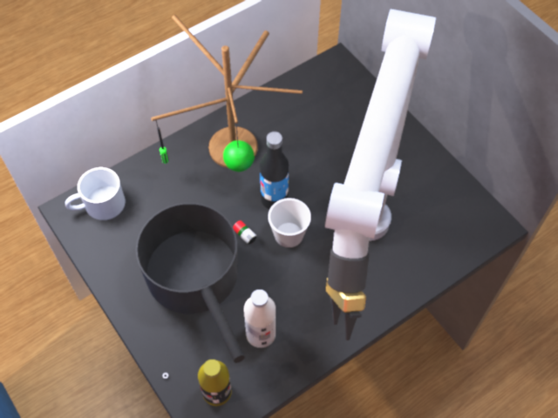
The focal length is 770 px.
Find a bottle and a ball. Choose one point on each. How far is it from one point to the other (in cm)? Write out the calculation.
Bottle: at (274, 171), depth ≈ 157.4 cm
Ball: at (238, 156), depth ≈ 160.3 cm
Difference across the image ≈ 8.2 cm
Depth difference = 160.3 - 157.4 = 2.9 cm
Straight-line distance = sqrt(difference across the image^2 + depth difference^2) = sqrt(8.2^2 + 2.9^2) = 8.7 cm
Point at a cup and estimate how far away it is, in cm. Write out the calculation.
Position in the image: (289, 221)
Edge pixels: (278, 242), (296, 200)
Span in the image = sqrt((296 - 278)^2 + (242 - 200)^2) = 46 px
Actual span ≈ 9.8 cm
Distance from the camera = focal length * actual span / span in the image = 770 * 9.8 / 46 = 164.0 cm
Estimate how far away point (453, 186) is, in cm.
173.4
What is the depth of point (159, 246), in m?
1.650
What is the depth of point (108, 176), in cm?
168.6
